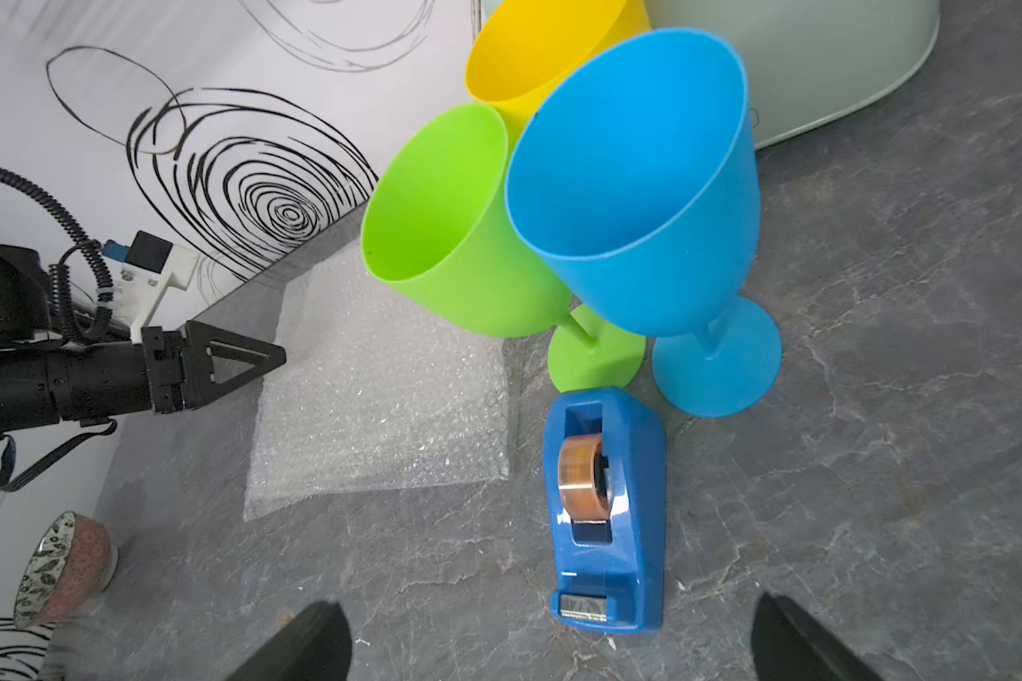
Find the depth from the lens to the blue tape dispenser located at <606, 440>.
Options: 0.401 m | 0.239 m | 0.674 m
0.239 m
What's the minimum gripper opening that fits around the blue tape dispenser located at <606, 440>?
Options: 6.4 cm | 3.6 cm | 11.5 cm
6.4 cm
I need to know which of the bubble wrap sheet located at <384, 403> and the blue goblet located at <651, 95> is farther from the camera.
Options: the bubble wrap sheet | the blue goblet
the bubble wrap sheet
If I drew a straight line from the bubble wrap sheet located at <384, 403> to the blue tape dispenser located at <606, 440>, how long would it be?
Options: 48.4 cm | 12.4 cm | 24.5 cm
24.5 cm
